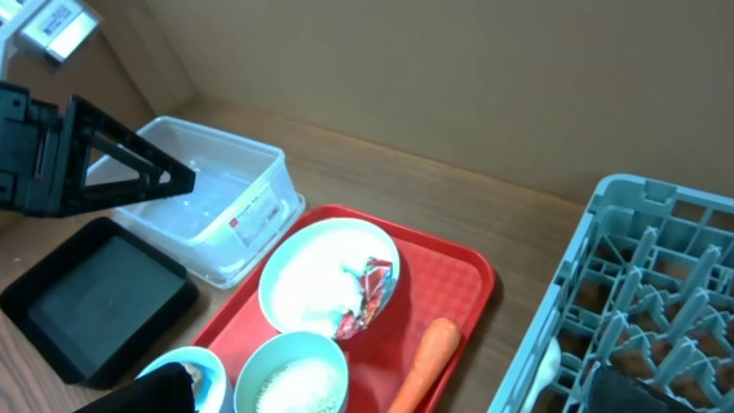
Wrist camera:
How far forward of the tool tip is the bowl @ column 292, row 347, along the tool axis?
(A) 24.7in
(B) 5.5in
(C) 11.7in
C
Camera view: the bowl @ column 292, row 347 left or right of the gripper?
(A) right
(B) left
B
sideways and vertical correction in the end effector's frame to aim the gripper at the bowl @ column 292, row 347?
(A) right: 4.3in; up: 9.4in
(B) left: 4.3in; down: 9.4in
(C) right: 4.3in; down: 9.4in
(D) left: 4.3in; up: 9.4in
B
